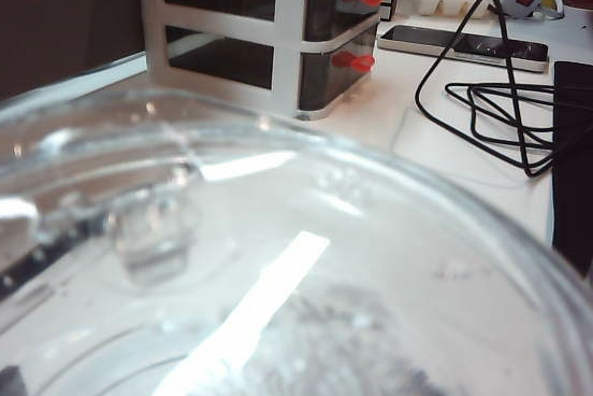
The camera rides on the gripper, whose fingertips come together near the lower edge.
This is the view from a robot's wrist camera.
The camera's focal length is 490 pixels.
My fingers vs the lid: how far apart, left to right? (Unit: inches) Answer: Left: 1.7 inches
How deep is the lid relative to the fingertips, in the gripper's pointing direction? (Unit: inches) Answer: About 4.3 inches
